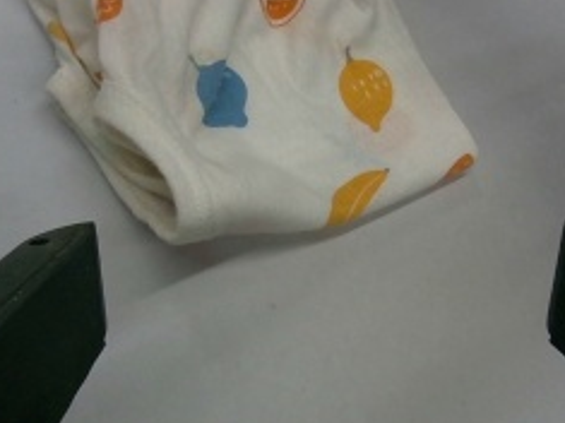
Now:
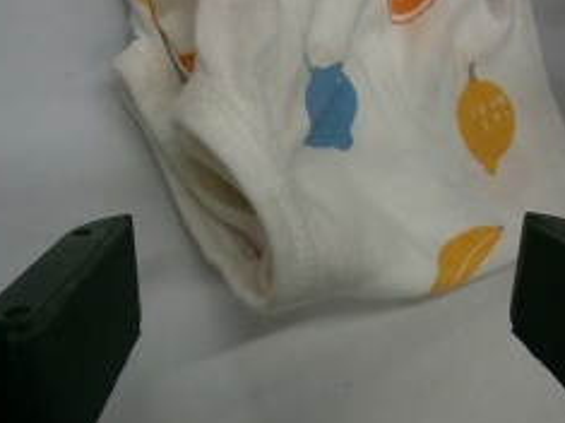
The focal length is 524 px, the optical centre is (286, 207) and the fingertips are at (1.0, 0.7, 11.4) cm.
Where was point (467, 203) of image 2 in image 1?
[356, 155]
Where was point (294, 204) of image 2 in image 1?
[195, 168]
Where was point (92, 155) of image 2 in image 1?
[40, 159]
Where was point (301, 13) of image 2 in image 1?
[180, 26]
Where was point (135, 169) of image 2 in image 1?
[75, 164]
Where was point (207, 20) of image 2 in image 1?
[107, 43]
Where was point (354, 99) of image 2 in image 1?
[243, 87]
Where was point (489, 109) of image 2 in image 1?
[368, 81]
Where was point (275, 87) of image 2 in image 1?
[165, 81]
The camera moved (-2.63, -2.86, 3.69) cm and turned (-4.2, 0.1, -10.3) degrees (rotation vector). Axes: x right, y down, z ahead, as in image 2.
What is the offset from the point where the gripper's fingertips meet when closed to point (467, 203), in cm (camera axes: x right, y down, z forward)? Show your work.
Match in image 1: (356, 155)
Lens distortion: small
Without the rotation = (356, 155) rotated by (4.2, -0.1, 10.3) degrees = (367, 130)
Parallax in x = 367 - 467 = -100 px
Pixels from centre = 367 - 286 = 81 px
Depth = (focal length · move right - pixels from centre · move ahead) / parallax = (524 · (-2.63) - 81 · 3.69) / (-100) = (-1378.12 - 298.89) / (-100) = -1677.01 / (-100) = 16.8 cm
Right of the camera = (x - centre x) · depth / focal length = (467 - 286) · 16.8 / 524 = 5.8 cm
Down from the camera = (y - centre y) · depth / focal length = (203 - 207) · 16.8 / 524 = -0.1 cm
From the fingertips = (right, down, depth) - fingertips = (5.8, -0.1, 16.8) - (1.0, 0.7, 11.4) = (4.8, -0.8, 5.4) cm
Between the fingers? no
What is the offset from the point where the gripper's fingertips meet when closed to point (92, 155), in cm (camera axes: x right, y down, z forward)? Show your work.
Match in image 1: (40, 159)
Lens distortion: small
Without the rotation = (40, 159) rotated by (4.2, -0.1, 10.3) degrees = (52, 76)
Parallax in y = 76 - 155 = -79 px
Pixels from centre = 76 - 207 = -131 px
Depth = (focal length · move down - pixels from centre · move ahead) / parallax = (524 · (-2.86) - (-131) · 3.69) / (-79) = (-1498.64 - (-483.39)) / (-79) = -1015.25 / (-79) = 12.9 cm
Right of the camera = (x - centre x) · depth / focal length = (92 - 286) · 12.9 / 524 = -4.8 cm
Down from the camera = (y - centre y) · depth / focal length = (155 - 207) · 12.9 / 524 = -1.3 cm
From the fingertips = (right, down, depth) - fingertips = (-4.8, -1.3, 12.9) - (1.0, 0.7, 11.4) = (-5.8, -2.0, 1.5) cm
Between the fingers? no
